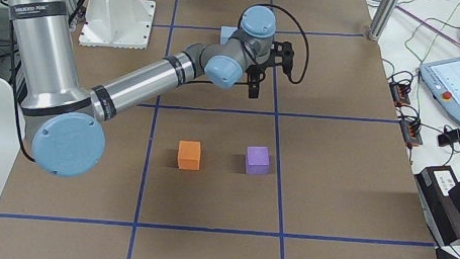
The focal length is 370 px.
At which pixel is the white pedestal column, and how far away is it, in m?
(114, 14), 1.364 m
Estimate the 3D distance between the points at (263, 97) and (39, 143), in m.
0.822
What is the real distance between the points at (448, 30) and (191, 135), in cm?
125.9
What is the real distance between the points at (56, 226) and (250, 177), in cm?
55.7
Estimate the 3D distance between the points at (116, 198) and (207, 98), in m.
0.445
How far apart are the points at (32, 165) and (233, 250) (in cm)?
64.1
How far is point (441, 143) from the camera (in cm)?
128.0
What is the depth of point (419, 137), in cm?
128.1
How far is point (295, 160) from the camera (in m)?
1.134
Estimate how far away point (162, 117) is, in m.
1.225
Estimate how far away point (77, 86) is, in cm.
64.6
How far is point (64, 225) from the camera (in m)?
1.016
